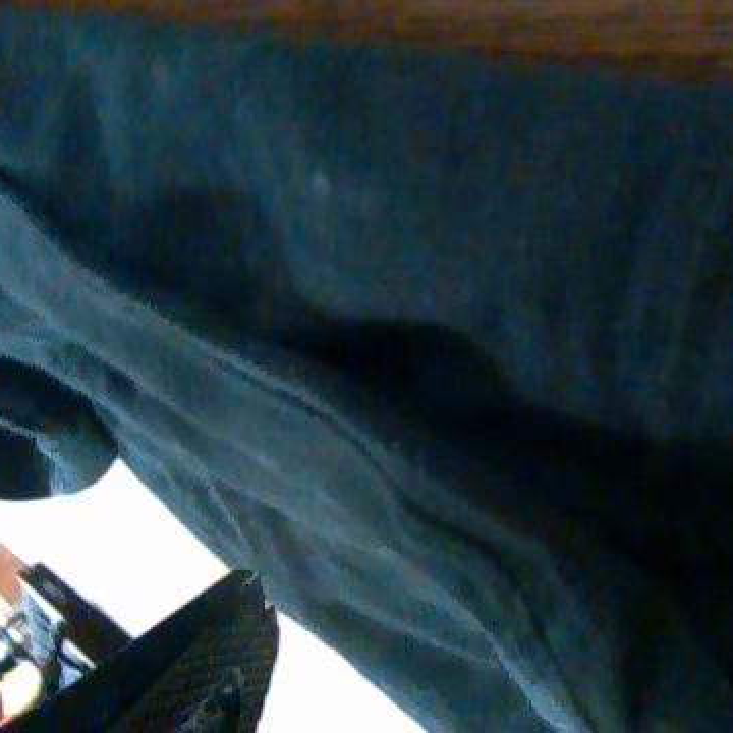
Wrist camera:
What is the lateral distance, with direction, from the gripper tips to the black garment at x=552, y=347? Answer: right 1.0 cm
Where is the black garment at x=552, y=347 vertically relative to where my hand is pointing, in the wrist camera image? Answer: up 4.4 cm
